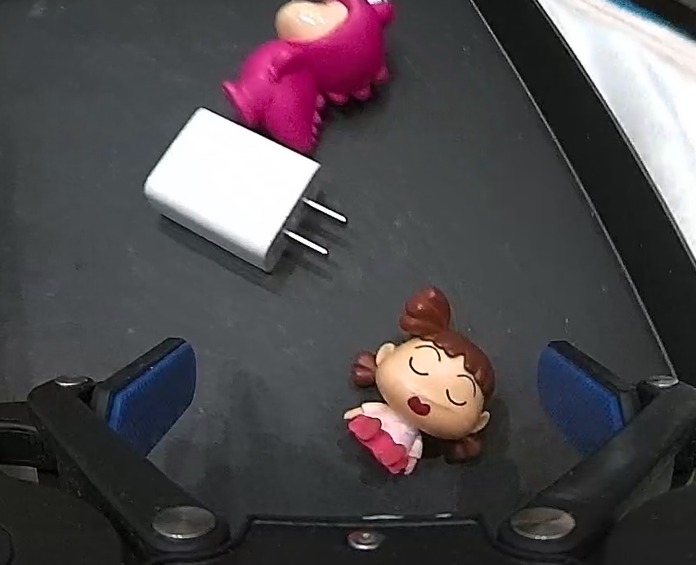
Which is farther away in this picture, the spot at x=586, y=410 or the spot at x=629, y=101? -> spot at x=629, y=101
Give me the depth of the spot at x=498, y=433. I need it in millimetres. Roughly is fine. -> 170
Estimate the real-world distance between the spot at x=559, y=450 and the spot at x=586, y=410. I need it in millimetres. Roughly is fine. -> 73
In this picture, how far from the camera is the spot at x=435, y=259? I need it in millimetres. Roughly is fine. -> 187
